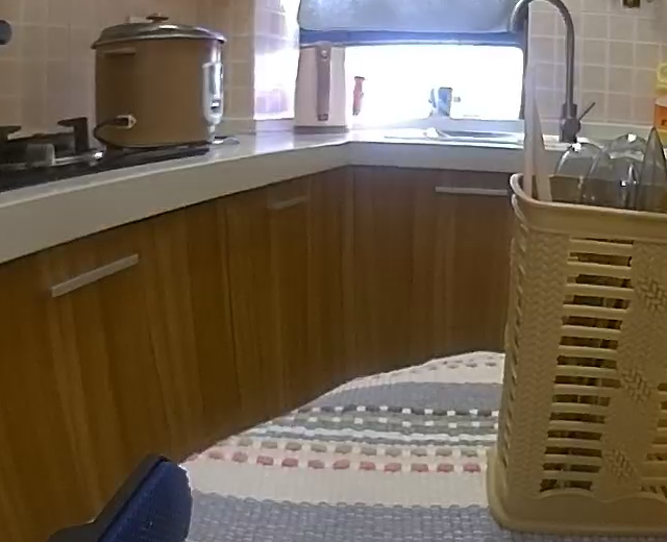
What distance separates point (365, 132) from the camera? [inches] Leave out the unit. 61.9
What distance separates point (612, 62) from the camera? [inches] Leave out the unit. 62.2
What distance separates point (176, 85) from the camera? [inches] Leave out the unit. 46.0
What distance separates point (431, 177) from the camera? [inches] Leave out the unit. 49.7
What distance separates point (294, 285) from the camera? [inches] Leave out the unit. 45.9
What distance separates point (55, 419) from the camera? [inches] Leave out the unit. 24.4
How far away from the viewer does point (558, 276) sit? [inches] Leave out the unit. 8.8
